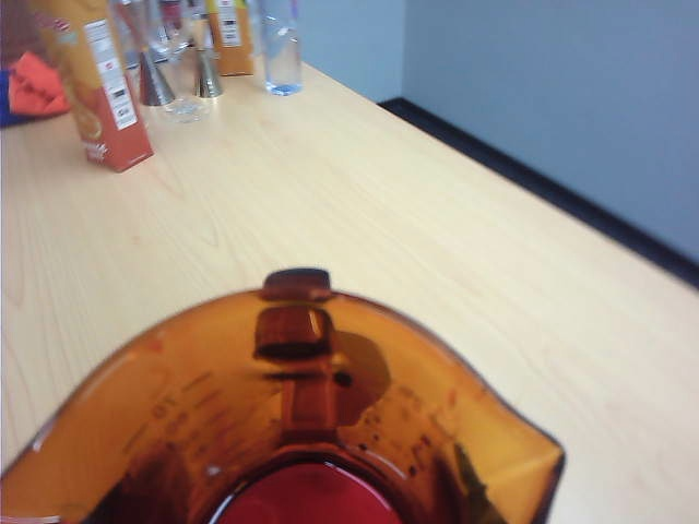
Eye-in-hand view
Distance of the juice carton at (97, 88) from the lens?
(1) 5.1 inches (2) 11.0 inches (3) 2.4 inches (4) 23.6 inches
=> (4)
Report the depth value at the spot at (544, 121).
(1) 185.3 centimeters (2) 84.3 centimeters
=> (1)
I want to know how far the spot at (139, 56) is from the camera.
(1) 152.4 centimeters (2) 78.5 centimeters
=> (2)
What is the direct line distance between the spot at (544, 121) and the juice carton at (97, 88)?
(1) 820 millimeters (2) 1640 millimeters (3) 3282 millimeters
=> (2)
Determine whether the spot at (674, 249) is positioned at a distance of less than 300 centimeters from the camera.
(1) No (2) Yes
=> (2)
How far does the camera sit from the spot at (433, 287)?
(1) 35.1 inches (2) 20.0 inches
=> (2)
